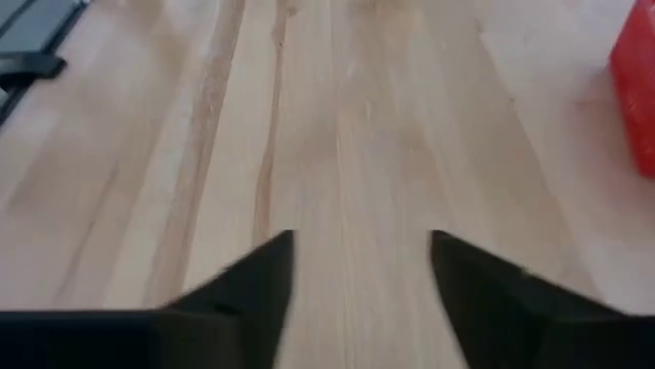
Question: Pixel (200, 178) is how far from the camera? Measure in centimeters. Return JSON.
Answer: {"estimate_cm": 23.4}

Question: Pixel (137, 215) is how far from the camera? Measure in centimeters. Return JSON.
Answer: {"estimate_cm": 22.0}

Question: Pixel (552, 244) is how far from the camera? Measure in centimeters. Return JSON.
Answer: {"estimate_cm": 19.5}

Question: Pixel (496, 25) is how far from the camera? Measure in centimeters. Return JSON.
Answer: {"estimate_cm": 31.9}

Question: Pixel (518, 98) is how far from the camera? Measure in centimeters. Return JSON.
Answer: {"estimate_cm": 26.3}

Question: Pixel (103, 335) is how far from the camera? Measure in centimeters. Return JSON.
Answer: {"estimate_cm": 3.5}

